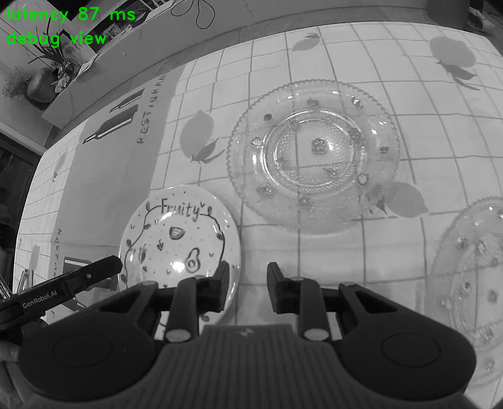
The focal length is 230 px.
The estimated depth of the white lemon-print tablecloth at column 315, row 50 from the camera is 9.4 inches.
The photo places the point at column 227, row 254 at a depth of 7.7 inches.
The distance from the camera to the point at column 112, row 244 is 10.4 inches.
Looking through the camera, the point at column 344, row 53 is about 8.7 inches away.
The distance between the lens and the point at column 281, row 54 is 10.0 inches.
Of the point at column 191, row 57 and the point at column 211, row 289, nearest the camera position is the point at column 211, row 289.
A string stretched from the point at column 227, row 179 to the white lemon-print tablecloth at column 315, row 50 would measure 7.9 inches.
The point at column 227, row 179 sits 8.8 inches from the camera.
